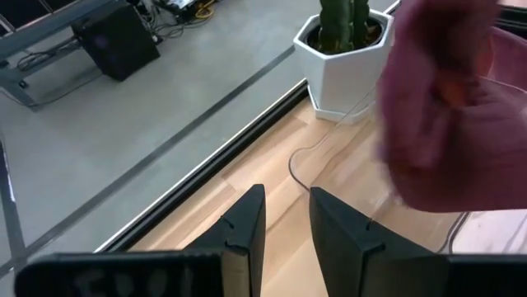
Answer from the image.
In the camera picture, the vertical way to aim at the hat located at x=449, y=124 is up.
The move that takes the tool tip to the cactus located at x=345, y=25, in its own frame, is 9.5 centimeters right, 9.2 centimeters up and 29.4 centimeters forward.
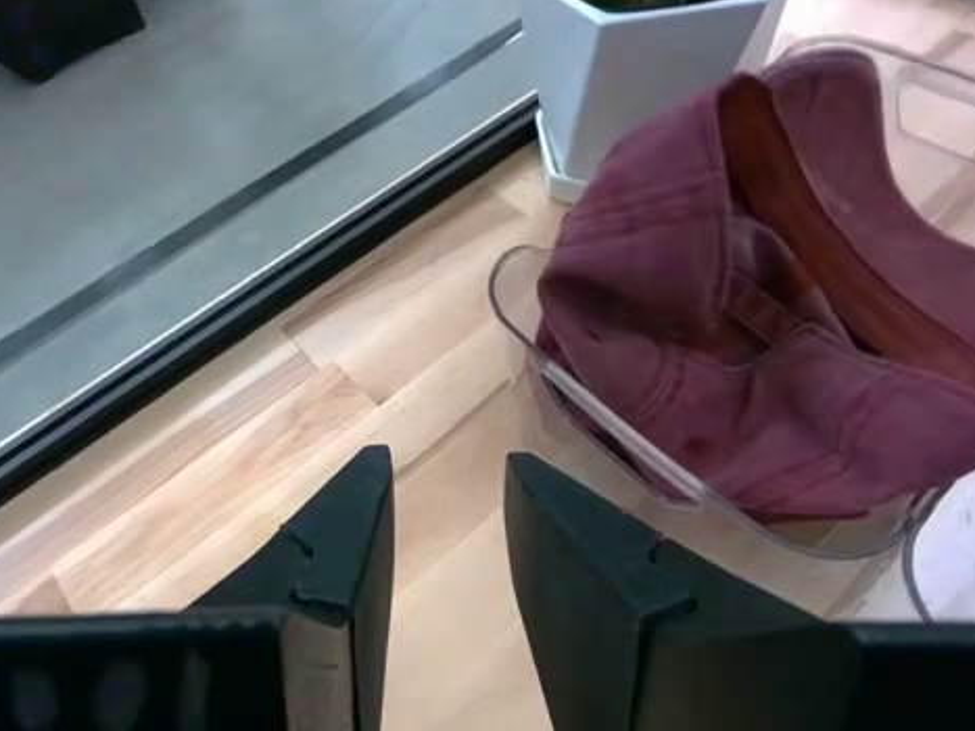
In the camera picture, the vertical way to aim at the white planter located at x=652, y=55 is up.
